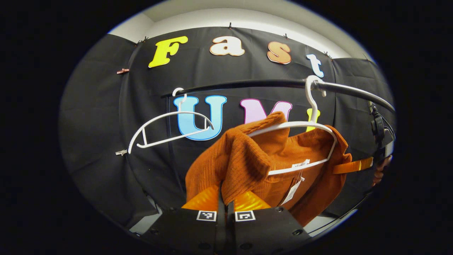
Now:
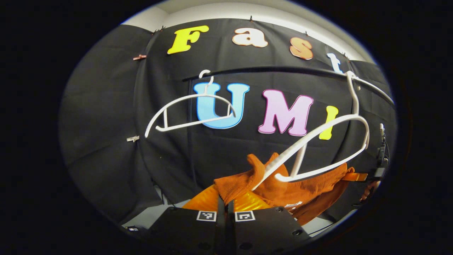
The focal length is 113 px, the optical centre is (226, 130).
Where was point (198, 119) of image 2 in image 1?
[179, 132]
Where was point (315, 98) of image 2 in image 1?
[294, 103]
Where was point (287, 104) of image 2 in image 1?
[265, 112]
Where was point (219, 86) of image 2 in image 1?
[197, 99]
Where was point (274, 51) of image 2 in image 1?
[251, 58]
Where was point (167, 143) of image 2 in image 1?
[153, 156]
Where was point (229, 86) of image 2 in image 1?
[207, 98]
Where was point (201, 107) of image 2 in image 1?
[182, 120]
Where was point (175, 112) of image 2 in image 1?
[157, 126]
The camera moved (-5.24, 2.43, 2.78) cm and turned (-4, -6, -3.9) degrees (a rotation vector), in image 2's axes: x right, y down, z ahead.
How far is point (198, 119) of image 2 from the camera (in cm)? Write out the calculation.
In image 1: (179, 132)
Lens distortion: small
Without the rotation = (179, 132) rotated by (4, 6, 3.9) degrees = (192, 121)
Disparity in x = 192 - 198 = -6 px, too small to triangulate
Estimated depth ≈ 70.2 cm
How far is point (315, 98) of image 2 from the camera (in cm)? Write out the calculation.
In image 1: (294, 103)
Lens distortion: too large to triangulate
Estimated depth ≈ 56.6 cm
